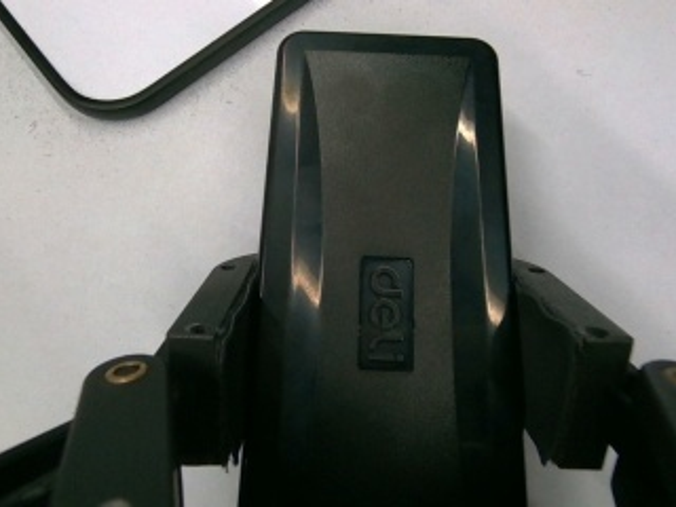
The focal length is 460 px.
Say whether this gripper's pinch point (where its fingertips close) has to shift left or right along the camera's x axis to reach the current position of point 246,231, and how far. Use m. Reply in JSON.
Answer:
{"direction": "left", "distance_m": 0.030}

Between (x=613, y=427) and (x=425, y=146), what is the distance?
0.174ft

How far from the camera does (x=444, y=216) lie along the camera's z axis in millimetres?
81

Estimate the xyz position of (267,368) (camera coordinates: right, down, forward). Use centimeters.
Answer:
(-1.2, 1.9, 7.5)

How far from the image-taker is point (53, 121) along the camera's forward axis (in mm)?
129

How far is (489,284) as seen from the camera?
7.9 cm

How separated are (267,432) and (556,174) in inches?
3.92

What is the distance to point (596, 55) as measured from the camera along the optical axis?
5.21 inches

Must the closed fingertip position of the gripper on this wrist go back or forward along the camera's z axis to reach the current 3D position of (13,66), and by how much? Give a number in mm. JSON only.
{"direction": "forward", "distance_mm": 21}

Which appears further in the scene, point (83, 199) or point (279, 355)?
point (83, 199)

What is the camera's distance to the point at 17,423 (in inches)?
4.26

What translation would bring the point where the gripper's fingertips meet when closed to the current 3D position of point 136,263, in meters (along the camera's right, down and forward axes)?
(-0.059, -0.004, 0.005)

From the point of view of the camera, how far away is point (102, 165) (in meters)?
0.125

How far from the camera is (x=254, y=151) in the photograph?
125mm

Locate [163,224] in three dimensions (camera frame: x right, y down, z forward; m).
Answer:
(-0.046, -0.008, 0.120)

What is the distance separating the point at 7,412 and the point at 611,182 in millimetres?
165

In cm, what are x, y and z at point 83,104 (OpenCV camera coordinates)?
(-7.0, -4.1, 12.5)

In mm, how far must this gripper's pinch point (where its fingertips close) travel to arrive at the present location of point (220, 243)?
38

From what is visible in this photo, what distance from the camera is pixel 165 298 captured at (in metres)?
0.115

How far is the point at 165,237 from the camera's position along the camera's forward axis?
119 mm

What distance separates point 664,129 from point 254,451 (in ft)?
0.440

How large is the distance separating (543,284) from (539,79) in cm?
7.7

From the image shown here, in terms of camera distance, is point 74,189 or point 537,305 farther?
point 74,189

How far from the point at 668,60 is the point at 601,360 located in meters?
0.115

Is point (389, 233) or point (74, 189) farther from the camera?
point (74, 189)
